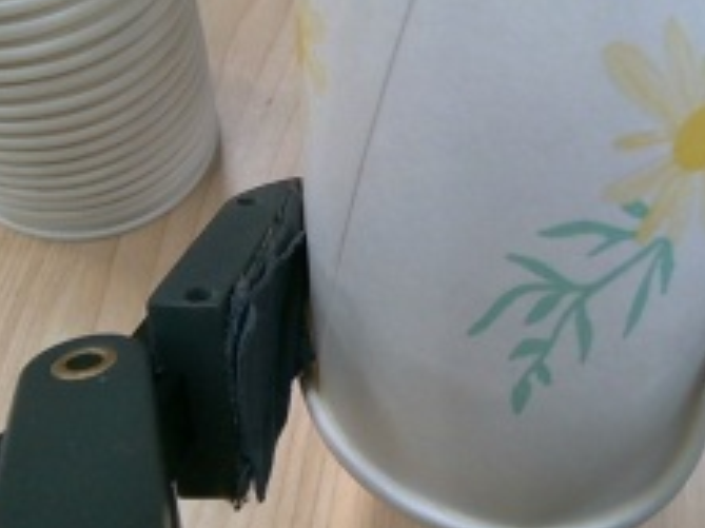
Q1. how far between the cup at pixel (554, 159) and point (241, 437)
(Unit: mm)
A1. Approximately 45 mm.

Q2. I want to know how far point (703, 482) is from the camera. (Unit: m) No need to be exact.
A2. Approximately 0.17 m.

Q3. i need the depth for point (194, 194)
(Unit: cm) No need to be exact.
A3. Approximately 20 cm.

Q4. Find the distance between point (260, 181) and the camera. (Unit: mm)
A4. Approximately 206 mm.

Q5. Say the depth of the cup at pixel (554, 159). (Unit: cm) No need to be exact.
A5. Approximately 6 cm.

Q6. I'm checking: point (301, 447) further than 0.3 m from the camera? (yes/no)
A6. No.

